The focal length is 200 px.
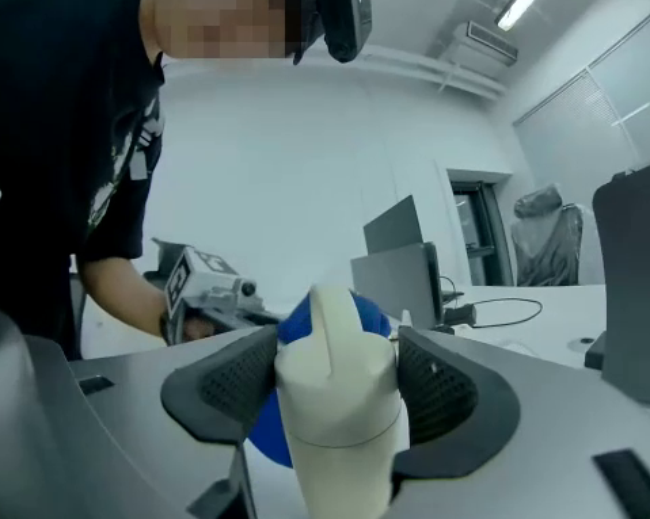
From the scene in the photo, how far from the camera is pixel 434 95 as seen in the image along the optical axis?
66.08 inches

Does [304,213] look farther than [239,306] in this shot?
Yes

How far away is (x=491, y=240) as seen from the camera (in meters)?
1.916

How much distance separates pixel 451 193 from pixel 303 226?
53.26 inches

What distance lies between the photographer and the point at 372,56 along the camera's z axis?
1335mm

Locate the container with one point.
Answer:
[342,422]

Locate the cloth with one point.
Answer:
(368, 316)

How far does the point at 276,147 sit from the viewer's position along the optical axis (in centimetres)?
144.2

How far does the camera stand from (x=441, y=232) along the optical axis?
157.3 cm

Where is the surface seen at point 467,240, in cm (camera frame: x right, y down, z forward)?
(159.3, -17.5, 200.0)

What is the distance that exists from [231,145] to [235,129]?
163 millimetres

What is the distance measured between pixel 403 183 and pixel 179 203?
1.785m

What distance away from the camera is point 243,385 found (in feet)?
0.246

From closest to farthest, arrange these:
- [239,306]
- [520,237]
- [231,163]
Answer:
[239,306] → [520,237] → [231,163]

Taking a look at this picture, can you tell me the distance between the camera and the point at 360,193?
150.7cm

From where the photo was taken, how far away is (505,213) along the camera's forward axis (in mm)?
1915

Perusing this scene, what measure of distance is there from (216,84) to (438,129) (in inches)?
89.07

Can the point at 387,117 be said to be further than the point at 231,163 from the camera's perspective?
Yes

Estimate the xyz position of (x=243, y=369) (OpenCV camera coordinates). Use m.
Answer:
(-0.032, 0.044, 0.075)
